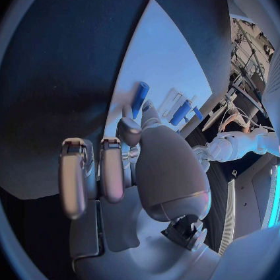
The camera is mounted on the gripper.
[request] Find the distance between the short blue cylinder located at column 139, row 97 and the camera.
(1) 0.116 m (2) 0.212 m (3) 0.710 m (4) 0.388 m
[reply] (1)
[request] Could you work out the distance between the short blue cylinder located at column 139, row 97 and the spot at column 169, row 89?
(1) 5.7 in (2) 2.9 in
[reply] (2)
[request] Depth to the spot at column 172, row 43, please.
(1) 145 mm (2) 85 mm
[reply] (2)
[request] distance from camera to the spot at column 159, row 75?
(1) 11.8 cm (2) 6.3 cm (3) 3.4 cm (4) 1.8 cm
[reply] (1)
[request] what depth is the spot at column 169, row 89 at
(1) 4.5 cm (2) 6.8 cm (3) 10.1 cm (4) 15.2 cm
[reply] (4)
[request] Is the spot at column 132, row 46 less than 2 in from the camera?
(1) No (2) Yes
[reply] (1)
